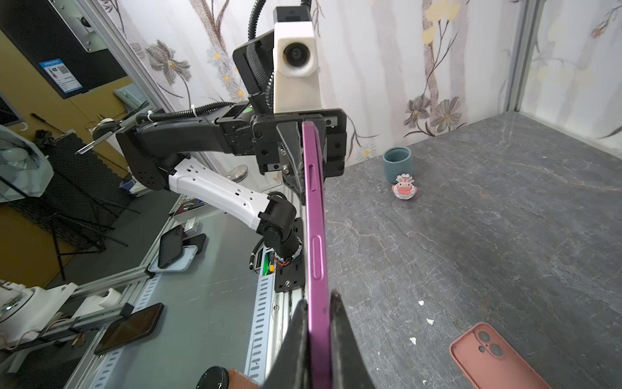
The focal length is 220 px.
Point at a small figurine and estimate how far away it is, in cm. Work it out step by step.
Position in the image: (405, 189)
Endpoints: (398, 175), (409, 198)
Size in the image = √((409 − 398)² + (198 − 175)²) = 25 px
Actual size ≈ 6.3 cm
Distance = focal length × actual size / size in the image = 220 × 6.3 / 25 = 55.4 cm
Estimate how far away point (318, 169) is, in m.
0.115
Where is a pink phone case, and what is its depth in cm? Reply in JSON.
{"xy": [493, 366], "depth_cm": 30.6}
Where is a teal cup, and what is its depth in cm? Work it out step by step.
Position in the image: (398, 156)
Endpoints: (384, 167), (413, 162)
Size in the image = √((413 − 384)² + (167 − 162)²) = 29 px
Actual size ≈ 7.5 cm
Distance = focal length × actual size / size in the image = 220 × 7.5 / 29 = 56.9 cm
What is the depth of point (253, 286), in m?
0.526
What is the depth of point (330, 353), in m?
0.072
